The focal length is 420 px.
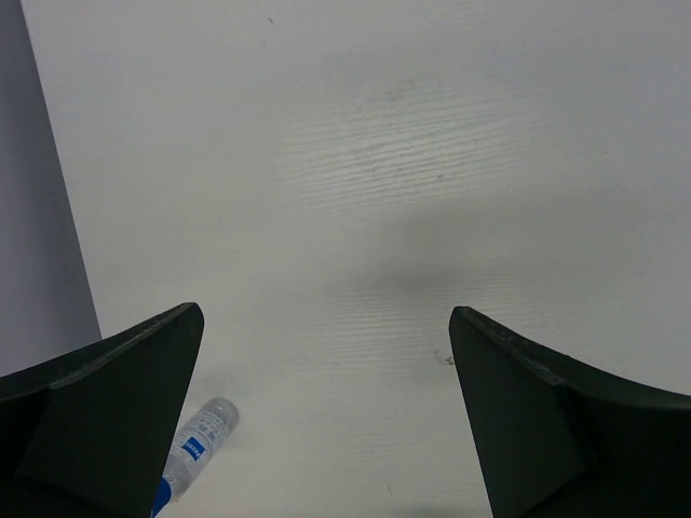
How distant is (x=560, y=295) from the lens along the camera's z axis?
0.923 feet

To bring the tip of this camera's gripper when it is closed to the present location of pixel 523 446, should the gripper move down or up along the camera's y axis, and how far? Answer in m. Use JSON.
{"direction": "down", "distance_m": 0.023}

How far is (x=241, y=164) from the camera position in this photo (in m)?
0.308

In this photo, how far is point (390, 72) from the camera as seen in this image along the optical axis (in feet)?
0.914

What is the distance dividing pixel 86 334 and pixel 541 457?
1.279 ft

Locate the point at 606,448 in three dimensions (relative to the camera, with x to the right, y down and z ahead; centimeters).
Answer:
(4.0, 2.8, 6.3)

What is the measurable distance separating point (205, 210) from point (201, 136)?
0.055 m

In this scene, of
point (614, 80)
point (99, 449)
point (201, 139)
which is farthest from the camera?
point (201, 139)

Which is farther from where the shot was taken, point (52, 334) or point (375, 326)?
point (52, 334)

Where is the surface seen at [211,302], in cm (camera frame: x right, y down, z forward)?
(-10.2, 2.9, 33.2)

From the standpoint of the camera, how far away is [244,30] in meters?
0.292

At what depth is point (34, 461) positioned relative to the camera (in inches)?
2.73

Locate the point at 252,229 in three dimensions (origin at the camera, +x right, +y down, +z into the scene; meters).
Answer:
(-0.066, -0.027, 0.315)

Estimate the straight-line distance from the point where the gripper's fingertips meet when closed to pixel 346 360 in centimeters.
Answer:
17.8

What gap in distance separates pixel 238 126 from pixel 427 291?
180 millimetres

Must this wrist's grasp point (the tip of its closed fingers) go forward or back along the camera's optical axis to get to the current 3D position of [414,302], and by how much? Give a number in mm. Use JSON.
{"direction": "forward", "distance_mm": 152}

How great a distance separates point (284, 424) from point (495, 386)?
0.864 feet

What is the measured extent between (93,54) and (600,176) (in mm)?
371

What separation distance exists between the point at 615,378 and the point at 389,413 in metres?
0.252

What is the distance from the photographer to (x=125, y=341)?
0.104m

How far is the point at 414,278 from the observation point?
29.8 centimetres

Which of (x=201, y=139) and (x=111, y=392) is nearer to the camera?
(x=111, y=392)

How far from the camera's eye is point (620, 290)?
0.274 metres

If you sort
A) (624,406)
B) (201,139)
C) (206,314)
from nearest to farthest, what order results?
(624,406) < (201,139) < (206,314)

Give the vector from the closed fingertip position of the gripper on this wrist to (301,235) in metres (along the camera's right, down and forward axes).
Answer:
(-0.023, -0.039, 0.159)

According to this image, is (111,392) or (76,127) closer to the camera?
(111,392)

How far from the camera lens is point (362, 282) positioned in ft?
1.003
